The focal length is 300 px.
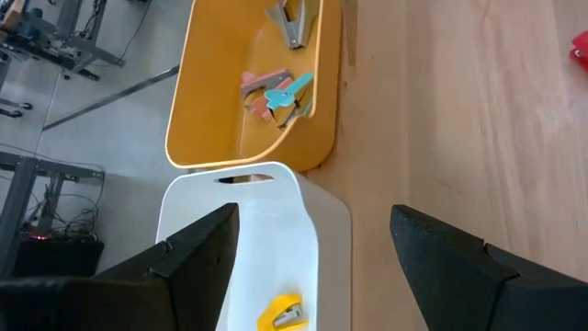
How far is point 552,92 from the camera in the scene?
0.573ft

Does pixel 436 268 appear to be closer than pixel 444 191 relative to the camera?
Yes

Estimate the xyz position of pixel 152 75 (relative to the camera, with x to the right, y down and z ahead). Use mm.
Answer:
(-1199, -768, 2464)

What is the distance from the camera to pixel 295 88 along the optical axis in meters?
0.256

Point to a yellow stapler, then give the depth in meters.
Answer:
(280, 315), 0.227 meters

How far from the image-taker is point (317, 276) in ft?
0.572

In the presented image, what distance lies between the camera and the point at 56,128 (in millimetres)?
3561

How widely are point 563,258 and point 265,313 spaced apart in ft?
0.628

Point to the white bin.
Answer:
(277, 231)

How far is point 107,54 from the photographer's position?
2877 mm

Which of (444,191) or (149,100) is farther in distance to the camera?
(149,100)

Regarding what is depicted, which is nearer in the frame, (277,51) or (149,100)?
(277,51)

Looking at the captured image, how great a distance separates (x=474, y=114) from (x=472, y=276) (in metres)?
0.165

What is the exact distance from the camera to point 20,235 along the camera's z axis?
205.5cm

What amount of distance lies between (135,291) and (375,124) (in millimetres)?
220

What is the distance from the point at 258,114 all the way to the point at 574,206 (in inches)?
9.62

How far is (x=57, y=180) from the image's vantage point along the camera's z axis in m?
2.472

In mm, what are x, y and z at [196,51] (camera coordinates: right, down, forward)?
(-99, -115, 295)

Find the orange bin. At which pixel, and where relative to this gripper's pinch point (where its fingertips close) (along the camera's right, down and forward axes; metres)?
(221, 92), offset (-0.089, -0.099, 0.205)

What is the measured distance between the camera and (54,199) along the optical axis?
245.6 centimetres
